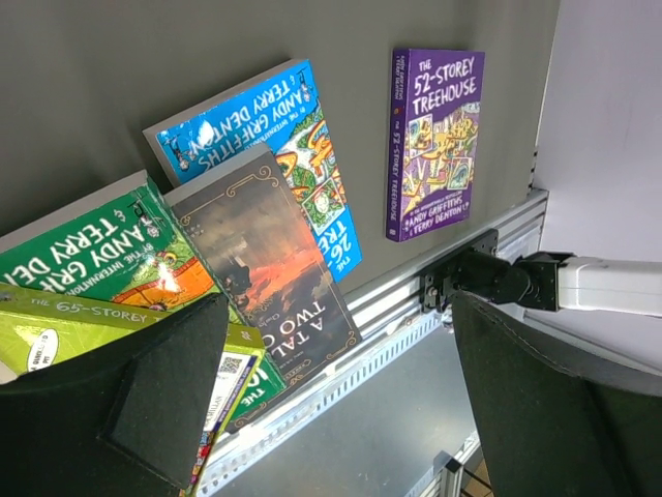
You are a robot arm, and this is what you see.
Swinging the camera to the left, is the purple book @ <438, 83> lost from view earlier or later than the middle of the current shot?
Earlier.
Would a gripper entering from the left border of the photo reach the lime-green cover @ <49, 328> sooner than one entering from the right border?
Yes.
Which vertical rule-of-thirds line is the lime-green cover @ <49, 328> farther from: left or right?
Right.
